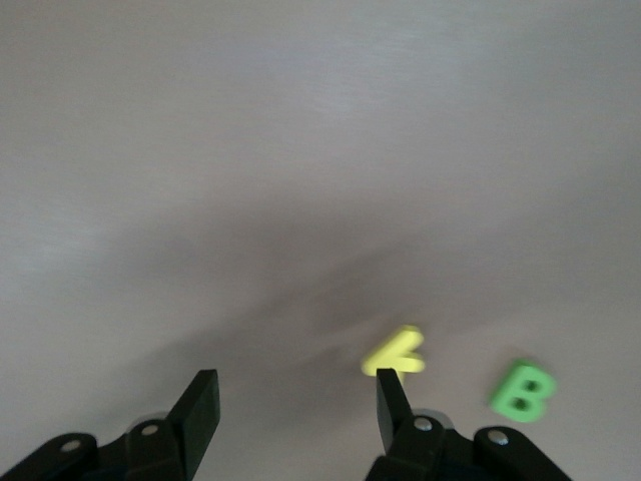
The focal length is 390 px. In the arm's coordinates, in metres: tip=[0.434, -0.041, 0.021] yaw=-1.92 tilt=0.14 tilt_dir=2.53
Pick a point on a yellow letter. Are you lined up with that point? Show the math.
Yellow letter: at (395, 354)
Spot straight below the gripper: (302, 346)
Error right in the picture ≈ 0.045 m
Error up in the picture ≈ -0.001 m
Picture right, in the arm's axes = (cos(yaw), sin(yaw)) = (cos(-1.92), sin(-1.92)) = (-0.342, -0.940)
Picture up, in the arm's axes = (-sin(yaw), cos(yaw)) = (0.940, -0.342)
Move = error right × picture right + error up × picture up = 0.045 × (-0.342, -0.940) + (-0.001) × (0.940, -0.342) = (-0.016, -0.042) m
New position = tip + move = (0.434, -0.041) + (-0.016, -0.042) = (0.418, -0.083) m
Distance to move = √((-0.016)² + (-0.042)²) = 0.045 m
Lined up (within 0.02 m)? 0.045 ≥ 0.02, so no
